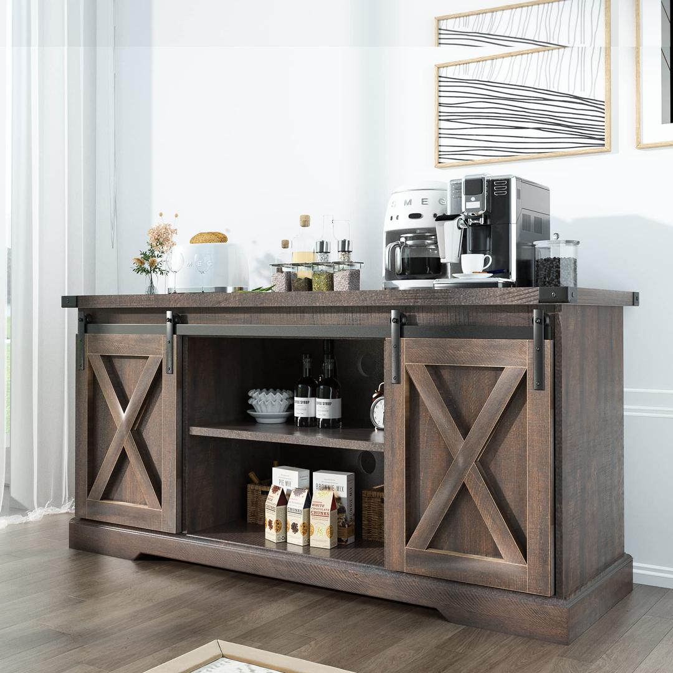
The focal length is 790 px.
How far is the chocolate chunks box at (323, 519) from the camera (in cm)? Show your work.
Endpoints: (323, 489), (323, 548)
Actual span ≈ 19.8 cm
Apparent span = 548 - 489 = 59 px
Distance = focal length × actual span / apparent span = 790 × 19.8 / 59 = 265.1 cm
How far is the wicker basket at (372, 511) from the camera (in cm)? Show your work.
Endpoints: (373, 487), (373, 542)
Actual span ≈ 19.5 cm
Apparent span = 542 - 487 = 55 px
Distance = focal length × actual span / apparent span = 790 × 19.5 / 55 = 280.1 cm
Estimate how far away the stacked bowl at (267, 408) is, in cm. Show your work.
Endpoints: (247, 401), (293, 401)
Actual span ≈ 17.0 cm
Apparent span = 293 - 247 = 46 px
Distance = focal length × actual span / apparent span = 790 × 17.0 / 46 = 292.0 cm
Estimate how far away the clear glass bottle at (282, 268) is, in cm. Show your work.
Endpoints: (281, 240), (281, 292)
Actual span ≈ 19.1 cm
Apparent span = 292 - 240 = 52 px
Distance = focal length × actual span / apparent span = 790 × 19.1 / 52 = 290.2 cm
